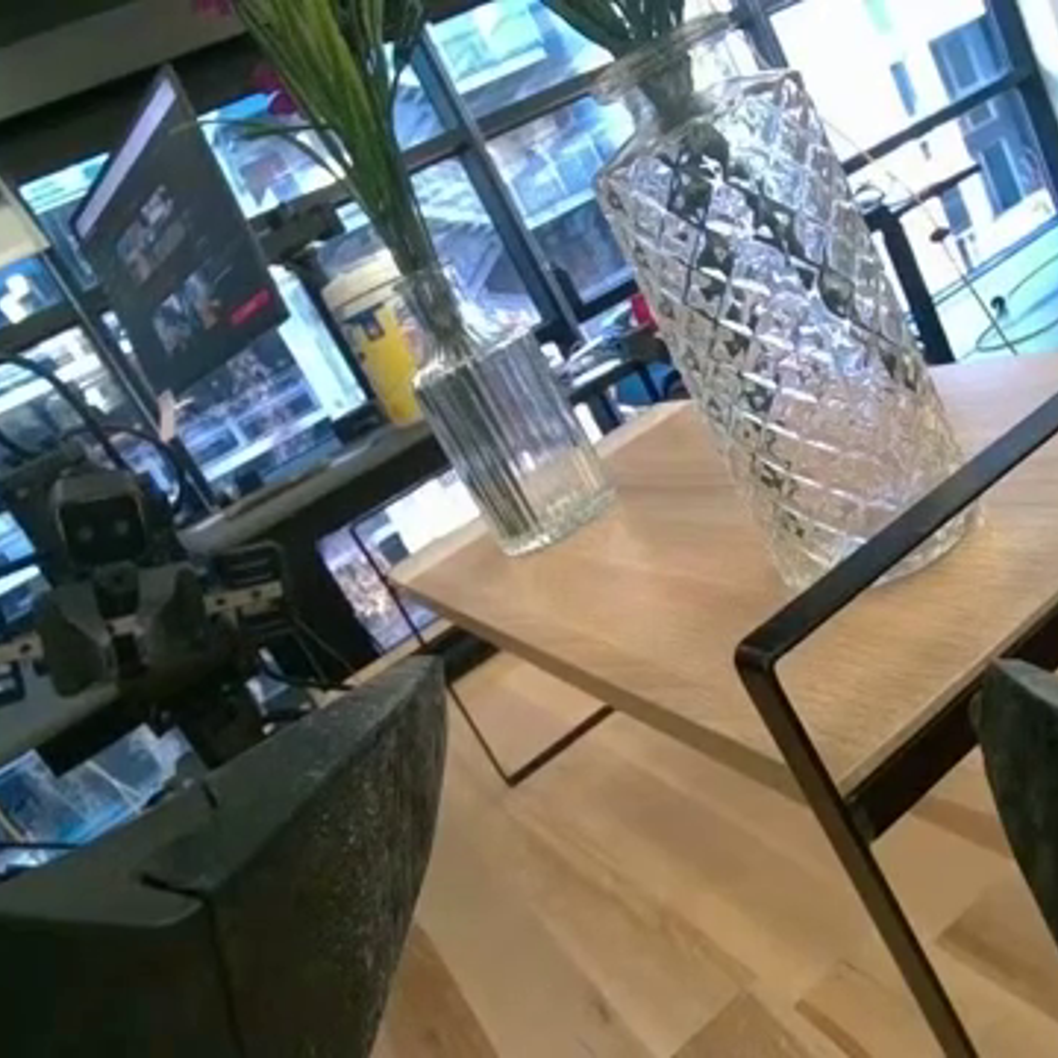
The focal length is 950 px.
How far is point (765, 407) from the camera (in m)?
0.24
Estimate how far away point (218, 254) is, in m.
1.25
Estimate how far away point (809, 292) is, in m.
0.23
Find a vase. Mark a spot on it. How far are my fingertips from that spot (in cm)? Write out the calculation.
Where the fingertips would meet: at (727, 692), depth ~ 10.9 cm
Vase: at (727, 204), depth ~ 22.2 cm
Ahead = object depth - fingertip depth = 22.2 - 10.9 = 11.3 cm
Right of the fingertips ~ 1.1 cm
Down from the fingertips ~ -9.5 cm
Total distance = sqrt(ahead**2 + right**2 + down**2) = sqrt(11.3**2 + 1.1**2 + (-9.5)**2) = 14.8 cm
